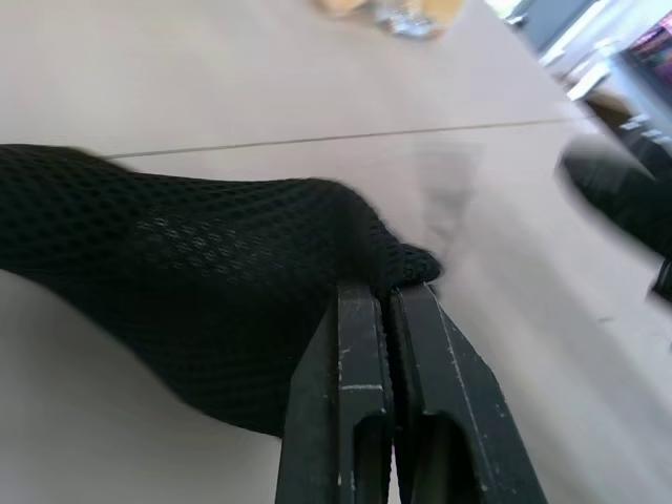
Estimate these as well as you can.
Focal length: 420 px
What's the depth to the surface at (x=642, y=471) (m)? Reply in plain English.
I'd estimate 0.224 metres.

Based on this photo, what's the distance between the surface at (x=457, y=372) and the black drawstring pouch at (x=177, y=273) (m)? Reply in plain English.
It's about 0.075 metres.

Estimate the distance between the camera and the black drawstring pouch at (x=177, y=273). I need it in m. Reply in plain English.
The depth is 0.107 metres.

Depth of the surface at (x=543, y=254) from the viewer (m)? Reply in plain English.
It's 0.295 metres away.

